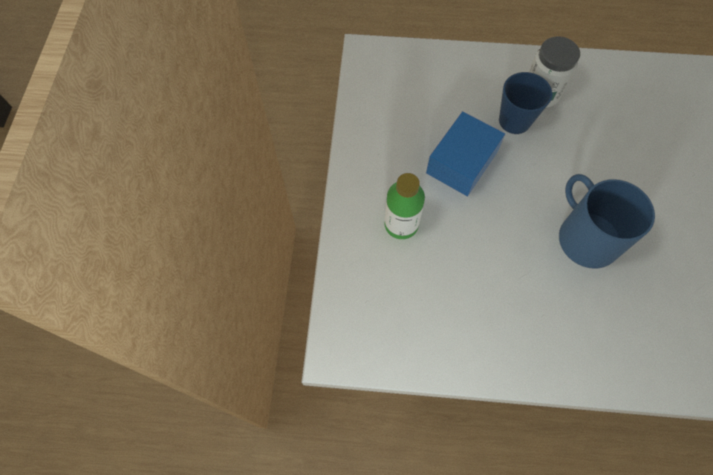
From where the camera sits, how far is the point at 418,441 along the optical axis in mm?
1528

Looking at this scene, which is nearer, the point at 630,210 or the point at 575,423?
the point at 630,210

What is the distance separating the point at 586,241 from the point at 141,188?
0.58 meters

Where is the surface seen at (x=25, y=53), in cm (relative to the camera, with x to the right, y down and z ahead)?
(-130.0, -72.5, 211.5)

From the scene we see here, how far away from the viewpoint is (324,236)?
80.8cm

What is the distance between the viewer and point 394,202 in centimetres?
72.2

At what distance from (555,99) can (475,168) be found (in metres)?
0.21

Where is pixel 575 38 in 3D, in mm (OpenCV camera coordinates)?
(865, -783, 2122)

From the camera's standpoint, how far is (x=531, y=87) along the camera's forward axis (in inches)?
33.57

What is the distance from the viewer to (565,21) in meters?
2.16

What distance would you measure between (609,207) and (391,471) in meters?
1.03

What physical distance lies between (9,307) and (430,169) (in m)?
0.59

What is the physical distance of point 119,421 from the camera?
1.56 metres

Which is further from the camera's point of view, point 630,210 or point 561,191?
point 561,191

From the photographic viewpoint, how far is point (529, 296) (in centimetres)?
76.8

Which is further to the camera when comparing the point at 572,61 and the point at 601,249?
the point at 572,61

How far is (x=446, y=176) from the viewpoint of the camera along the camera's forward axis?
2.692 ft
